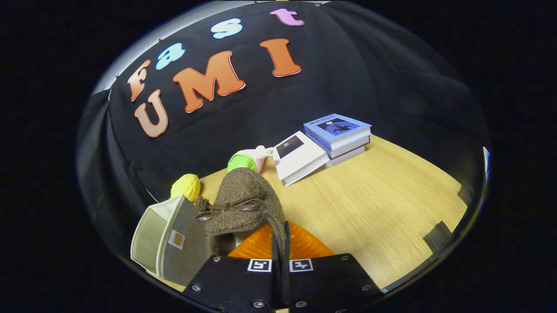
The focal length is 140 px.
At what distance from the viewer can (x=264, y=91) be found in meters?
0.637

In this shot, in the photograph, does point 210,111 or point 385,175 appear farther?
point 210,111

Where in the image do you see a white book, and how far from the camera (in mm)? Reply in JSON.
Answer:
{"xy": [298, 159], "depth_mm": 449}

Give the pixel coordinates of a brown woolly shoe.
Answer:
(244, 200)

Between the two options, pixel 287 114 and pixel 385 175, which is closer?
pixel 385 175

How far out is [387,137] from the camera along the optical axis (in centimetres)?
77.2

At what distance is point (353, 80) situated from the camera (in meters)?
0.657

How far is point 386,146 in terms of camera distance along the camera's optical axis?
1.328ft

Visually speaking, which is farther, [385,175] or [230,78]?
[230,78]

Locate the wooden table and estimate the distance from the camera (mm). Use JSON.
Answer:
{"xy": [374, 204], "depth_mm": 255}

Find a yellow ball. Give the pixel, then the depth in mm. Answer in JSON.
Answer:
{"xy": [186, 186], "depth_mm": 481}

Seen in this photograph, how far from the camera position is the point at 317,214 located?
11.71 inches

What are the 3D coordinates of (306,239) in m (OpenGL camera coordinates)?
(0.020, -0.072, -0.099)

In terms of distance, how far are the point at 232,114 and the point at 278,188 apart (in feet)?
1.641

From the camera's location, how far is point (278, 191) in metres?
0.420

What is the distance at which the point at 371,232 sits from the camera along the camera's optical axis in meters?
0.202

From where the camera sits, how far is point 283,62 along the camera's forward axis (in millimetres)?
568

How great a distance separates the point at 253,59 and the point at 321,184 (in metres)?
0.734

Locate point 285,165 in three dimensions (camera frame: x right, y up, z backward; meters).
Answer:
(0.011, -0.012, -0.460)

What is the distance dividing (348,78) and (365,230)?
2.911ft

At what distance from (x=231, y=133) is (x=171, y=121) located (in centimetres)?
38.4
